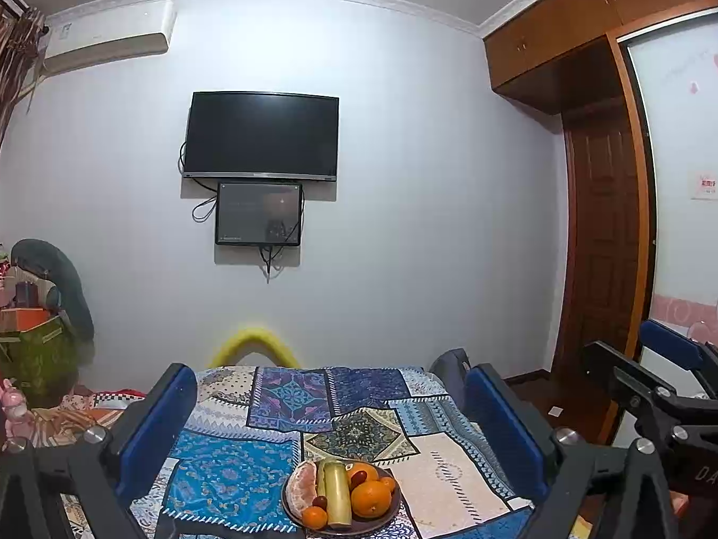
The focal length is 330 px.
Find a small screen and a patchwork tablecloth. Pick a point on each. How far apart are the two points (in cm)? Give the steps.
Small screen: pixel (259, 214), depth ≈ 143.3 cm
Patchwork tablecloth: pixel (236, 482), depth ≈ 45.9 cm
Difference across the image ≈ 64.9 cm
Depth difference = 143.3 - 45.9 = 97.4 cm
Total distance = √(difference across the image² + depth difference²) = √(64.9² + 97.4²) = 117.0 cm
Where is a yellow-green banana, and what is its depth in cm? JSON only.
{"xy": [337, 493], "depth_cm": 40.4}
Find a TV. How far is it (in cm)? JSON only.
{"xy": [262, 135], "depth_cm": 140.5}
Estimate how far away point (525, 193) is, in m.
1.855
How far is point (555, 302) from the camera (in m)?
1.990
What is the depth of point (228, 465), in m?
0.498
